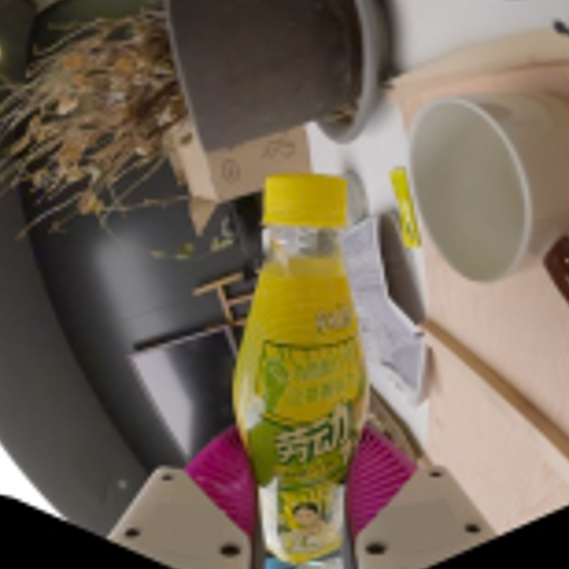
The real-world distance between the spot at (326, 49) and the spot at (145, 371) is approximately 2.699 m.
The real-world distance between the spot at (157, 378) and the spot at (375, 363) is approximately 2.358 m.
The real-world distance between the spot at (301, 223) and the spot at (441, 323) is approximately 0.296 m.
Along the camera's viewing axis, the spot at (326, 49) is 0.247 m out.
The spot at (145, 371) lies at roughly 2.471 m from the camera.
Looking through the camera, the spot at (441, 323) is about 0.333 m away.
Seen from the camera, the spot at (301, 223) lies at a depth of 0.100 m.
